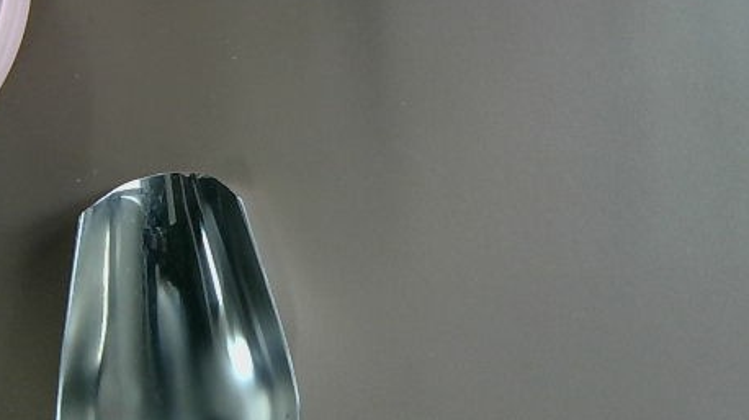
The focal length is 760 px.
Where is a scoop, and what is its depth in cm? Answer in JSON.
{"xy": [177, 409], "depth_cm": 31.2}
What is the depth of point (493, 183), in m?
0.344
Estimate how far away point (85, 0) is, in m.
0.343
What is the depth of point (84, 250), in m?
0.316
